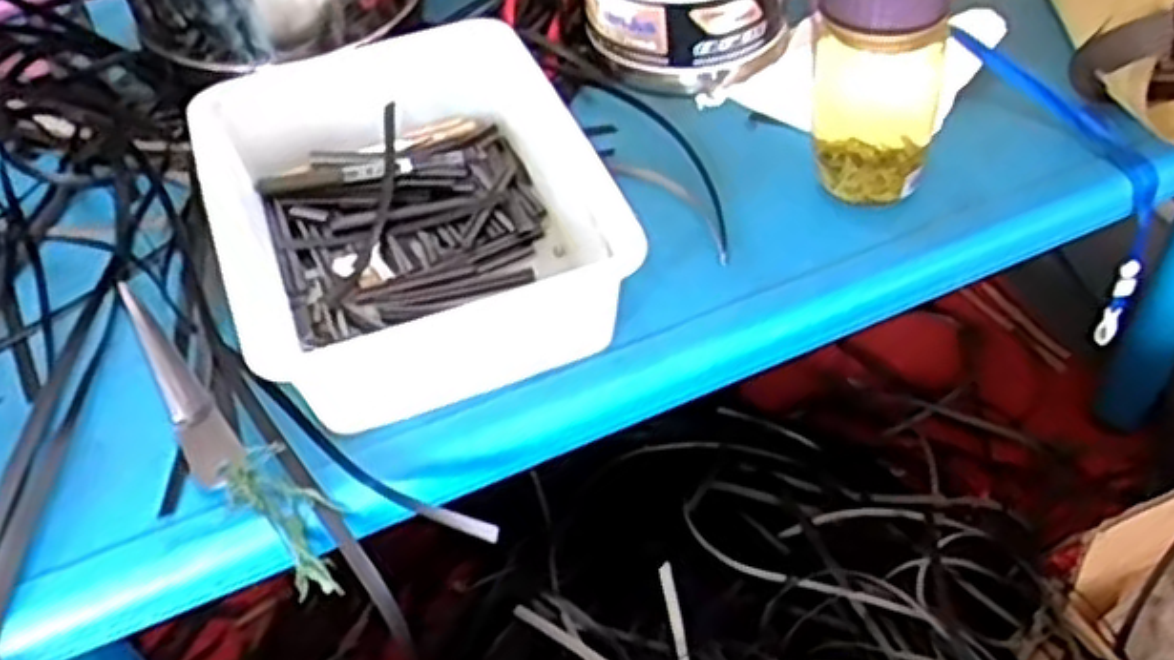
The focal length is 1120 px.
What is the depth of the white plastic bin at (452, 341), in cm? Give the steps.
Edge pixels: (226, 306), (625, 196)
Actual size: about 24.7 cm
Apparent size = sqrt((625 - 226)^2 + (306 - 196)^2) = 414 px
Distance from the camera = focal length * actual size / apparent size = 1120 * 24.7 / 414 = 66.8 cm
